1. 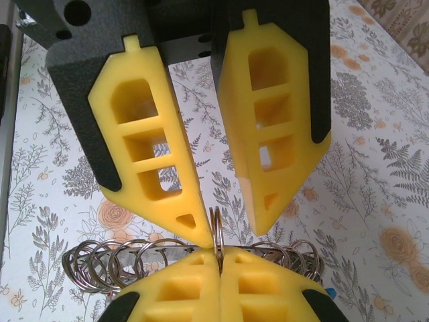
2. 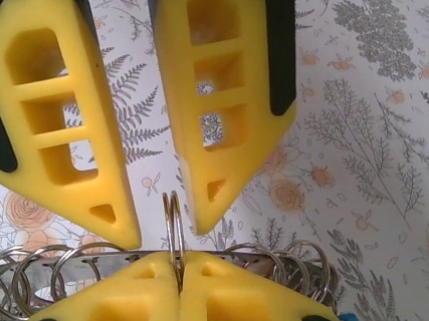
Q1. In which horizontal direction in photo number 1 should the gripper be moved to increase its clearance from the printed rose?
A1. right

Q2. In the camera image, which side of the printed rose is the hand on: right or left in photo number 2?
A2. right

